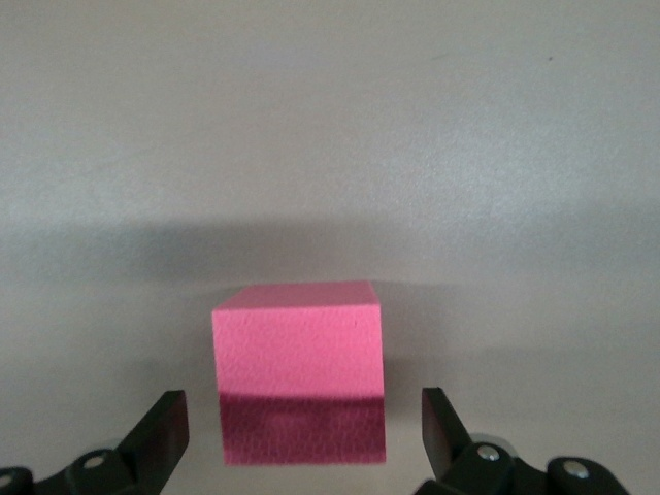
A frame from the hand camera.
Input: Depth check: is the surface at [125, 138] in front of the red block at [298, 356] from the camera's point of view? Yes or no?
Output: no
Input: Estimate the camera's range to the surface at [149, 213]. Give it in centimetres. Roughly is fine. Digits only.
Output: 20
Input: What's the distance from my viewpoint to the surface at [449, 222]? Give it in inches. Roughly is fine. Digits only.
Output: 8
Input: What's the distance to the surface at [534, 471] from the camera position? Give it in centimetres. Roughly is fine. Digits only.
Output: 10
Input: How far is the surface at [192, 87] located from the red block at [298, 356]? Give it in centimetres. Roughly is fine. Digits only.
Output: 14
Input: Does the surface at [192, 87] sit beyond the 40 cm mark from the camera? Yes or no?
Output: no
